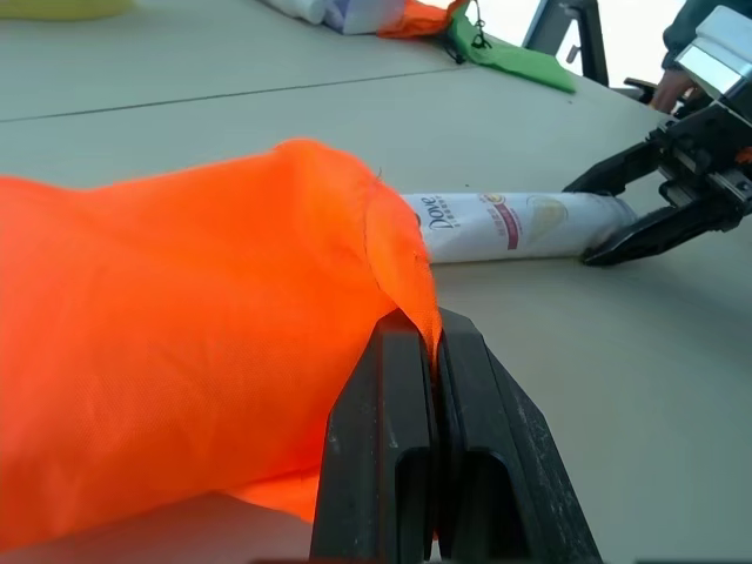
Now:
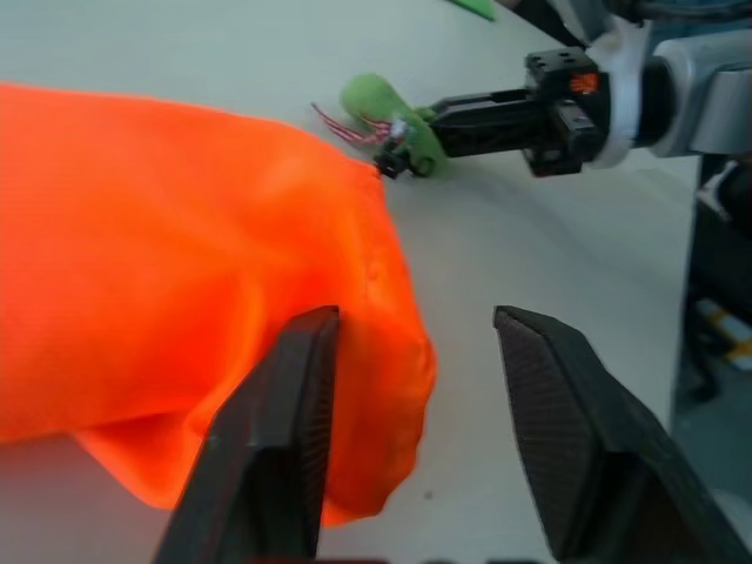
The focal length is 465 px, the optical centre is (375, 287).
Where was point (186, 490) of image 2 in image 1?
on the gripper
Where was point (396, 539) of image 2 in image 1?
out of view
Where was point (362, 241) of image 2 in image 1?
moved
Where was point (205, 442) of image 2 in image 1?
on the gripper
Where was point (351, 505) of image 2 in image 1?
out of view
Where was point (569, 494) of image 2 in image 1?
on the gripper
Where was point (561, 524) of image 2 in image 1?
on the gripper
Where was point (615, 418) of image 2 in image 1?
on the gripper
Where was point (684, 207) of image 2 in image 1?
out of view
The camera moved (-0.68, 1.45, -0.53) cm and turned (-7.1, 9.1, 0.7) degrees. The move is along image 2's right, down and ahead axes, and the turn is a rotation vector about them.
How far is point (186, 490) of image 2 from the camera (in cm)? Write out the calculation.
Match in image 1: it moves with the camera, so can't triangulate
Estimated depth ≈ 5.9 cm
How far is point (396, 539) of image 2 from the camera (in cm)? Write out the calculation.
Match in image 1: out of view, so can't triangulate
Estimated depth ≈ 11.1 cm
